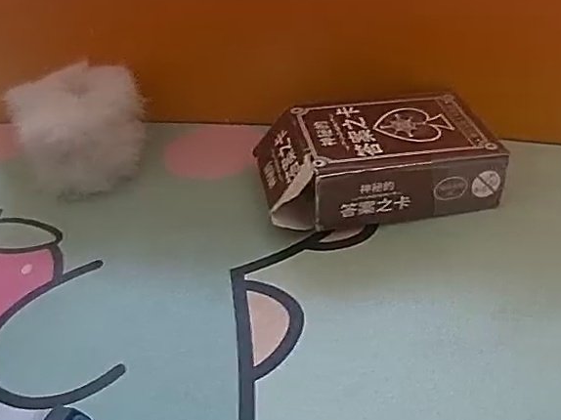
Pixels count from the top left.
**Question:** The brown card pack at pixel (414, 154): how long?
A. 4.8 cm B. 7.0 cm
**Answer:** B

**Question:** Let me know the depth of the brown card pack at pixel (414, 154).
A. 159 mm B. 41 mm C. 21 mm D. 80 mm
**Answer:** A

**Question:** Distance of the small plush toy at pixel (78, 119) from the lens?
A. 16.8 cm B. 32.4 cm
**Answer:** A

